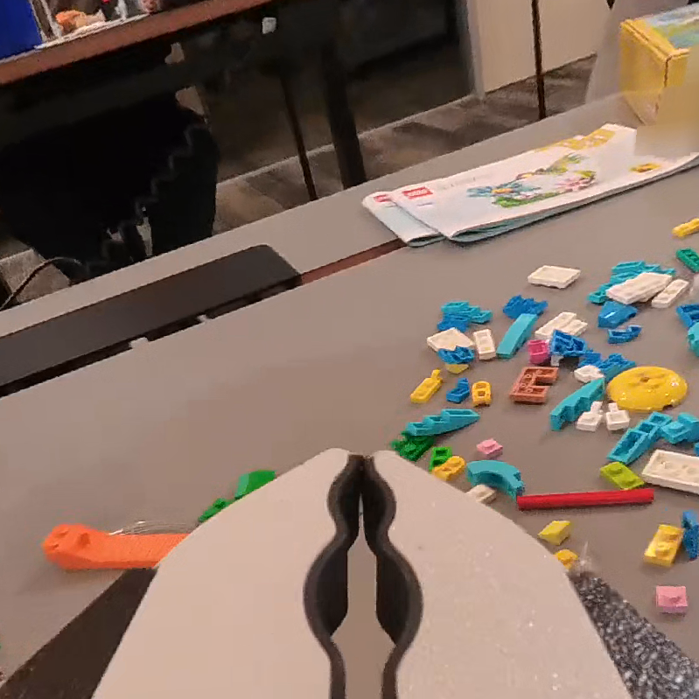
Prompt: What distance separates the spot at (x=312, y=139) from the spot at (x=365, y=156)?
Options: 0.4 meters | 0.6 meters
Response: 0.4 meters

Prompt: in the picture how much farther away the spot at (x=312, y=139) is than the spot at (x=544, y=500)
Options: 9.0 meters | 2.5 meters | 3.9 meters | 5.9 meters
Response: 3.9 meters

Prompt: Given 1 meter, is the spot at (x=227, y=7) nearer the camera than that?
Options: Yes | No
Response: No

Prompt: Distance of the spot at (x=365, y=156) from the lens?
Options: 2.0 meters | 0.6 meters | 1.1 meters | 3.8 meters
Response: 3.8 meters

